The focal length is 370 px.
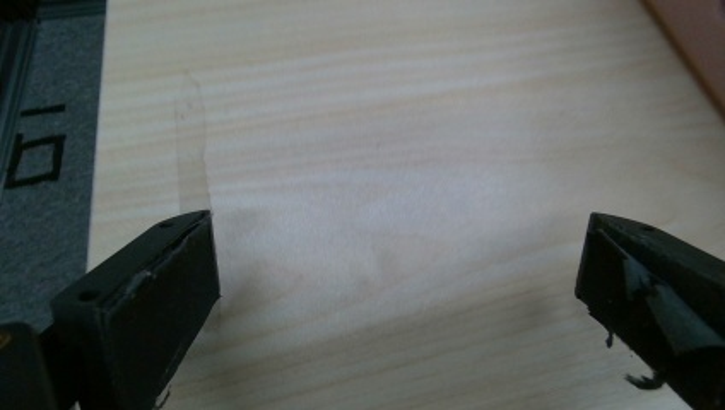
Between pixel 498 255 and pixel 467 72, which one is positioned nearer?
pixel 498 255

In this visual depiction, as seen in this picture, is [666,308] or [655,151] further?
[655,151]

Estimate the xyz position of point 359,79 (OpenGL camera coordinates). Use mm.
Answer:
(-1, 45, -132)

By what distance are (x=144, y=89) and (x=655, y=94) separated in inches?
7.11

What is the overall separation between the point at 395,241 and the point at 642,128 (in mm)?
94

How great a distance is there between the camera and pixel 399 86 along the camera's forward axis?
131 mm

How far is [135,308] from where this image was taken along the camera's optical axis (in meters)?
0.061

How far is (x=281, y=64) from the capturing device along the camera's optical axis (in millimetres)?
134

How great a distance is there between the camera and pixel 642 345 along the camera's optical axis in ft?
0.233

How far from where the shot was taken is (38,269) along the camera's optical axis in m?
0.724

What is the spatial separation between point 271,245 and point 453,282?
54 mm

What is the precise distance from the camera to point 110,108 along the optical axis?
0.414 feet

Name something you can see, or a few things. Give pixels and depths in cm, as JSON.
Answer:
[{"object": "basket", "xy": [696, 38], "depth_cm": 13.0}]

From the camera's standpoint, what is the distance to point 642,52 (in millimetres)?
138

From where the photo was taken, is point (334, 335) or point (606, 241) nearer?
point (606, 241)

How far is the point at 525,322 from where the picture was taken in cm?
10.1

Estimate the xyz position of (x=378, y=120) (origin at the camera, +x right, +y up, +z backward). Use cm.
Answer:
(0.5, 2.9, -12.6)

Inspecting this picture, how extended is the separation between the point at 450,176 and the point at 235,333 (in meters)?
0.078
